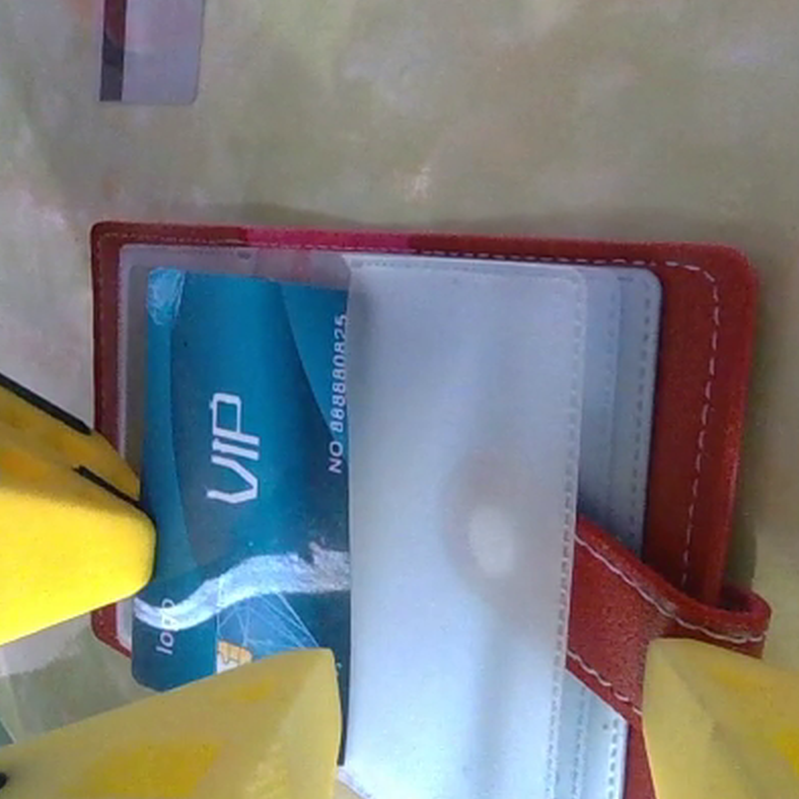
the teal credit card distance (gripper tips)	7.5 centimeters
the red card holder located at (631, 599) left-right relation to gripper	Right
